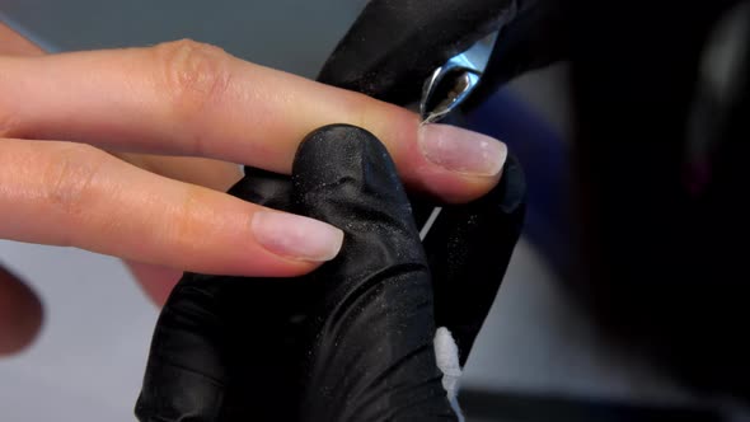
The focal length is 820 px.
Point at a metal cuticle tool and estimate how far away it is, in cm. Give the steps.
Pixel: (455, 80)
Opposite edges: (421, 117), (497, 32)
Apparent span = sqrt((497 - 421)^2 + (117 - 32)^2) = 114 px
Actual span ≈ 1.7 cm
Depth = focal length * actual span / apparent span = 820 * 1.7 / 114 = 12.2 cm
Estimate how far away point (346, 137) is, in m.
0.11
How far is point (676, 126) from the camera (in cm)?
16.2
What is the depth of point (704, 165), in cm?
15.9
